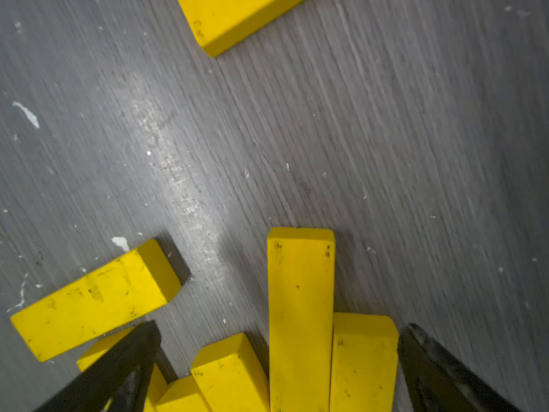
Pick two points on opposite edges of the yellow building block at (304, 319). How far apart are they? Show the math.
True size: about 2.9 cm
Edge pixels: (269, 319), (332, 319)
Size in pixels = 332 - 269 = 63 px
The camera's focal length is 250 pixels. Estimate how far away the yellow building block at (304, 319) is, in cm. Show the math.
Distance from the camera = focal length * true size / size in pixels = 250 * 2.9 / 63 = 11.5 cm
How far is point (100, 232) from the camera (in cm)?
13.2
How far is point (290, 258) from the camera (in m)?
0.107
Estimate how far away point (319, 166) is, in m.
0.112
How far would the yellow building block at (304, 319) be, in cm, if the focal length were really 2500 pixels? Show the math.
Distance from the camera = focal length * true size / size in pixels = 2500 * 2.9 / 63 = 115.1 cm
